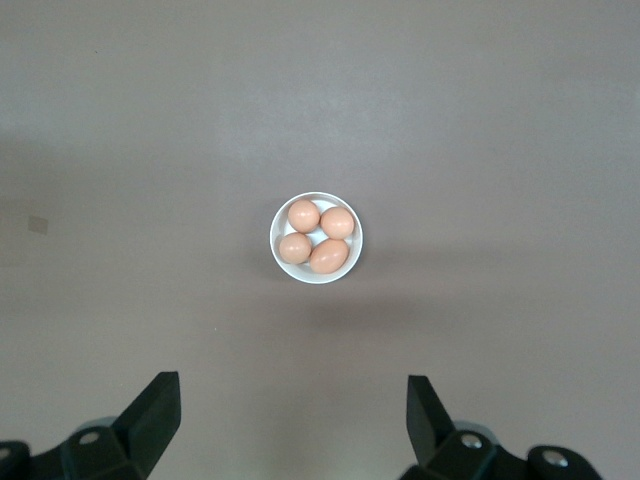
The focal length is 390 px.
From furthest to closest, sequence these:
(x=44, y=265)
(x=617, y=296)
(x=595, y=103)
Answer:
(x=44, y=265), (x=617, y=296), (x=595, y=103)

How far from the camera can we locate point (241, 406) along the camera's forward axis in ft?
1.936

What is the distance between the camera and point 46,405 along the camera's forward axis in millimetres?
612

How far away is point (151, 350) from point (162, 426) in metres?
0.506

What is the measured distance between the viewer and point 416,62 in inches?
19.61

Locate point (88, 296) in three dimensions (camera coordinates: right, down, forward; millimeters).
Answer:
(-353, 83, 579)

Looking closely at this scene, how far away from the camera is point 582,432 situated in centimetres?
55.7

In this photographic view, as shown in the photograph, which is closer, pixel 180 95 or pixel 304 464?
pixel 180 95

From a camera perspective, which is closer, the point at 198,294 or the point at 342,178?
the point at 342,178

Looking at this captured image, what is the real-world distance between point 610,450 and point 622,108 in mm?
480

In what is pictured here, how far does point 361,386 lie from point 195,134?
0.432 metres

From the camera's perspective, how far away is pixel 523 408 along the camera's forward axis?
0.559 meters

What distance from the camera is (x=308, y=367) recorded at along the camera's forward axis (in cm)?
57.3

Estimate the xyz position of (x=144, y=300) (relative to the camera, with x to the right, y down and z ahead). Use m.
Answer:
(-0.265, 0.088, 0.574)

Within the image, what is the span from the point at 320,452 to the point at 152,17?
26.30 inches

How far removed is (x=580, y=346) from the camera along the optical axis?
1.772ft

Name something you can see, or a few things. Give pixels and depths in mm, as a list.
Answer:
- bowl (316, 238): 519 mm

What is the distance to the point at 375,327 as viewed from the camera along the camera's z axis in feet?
1.825
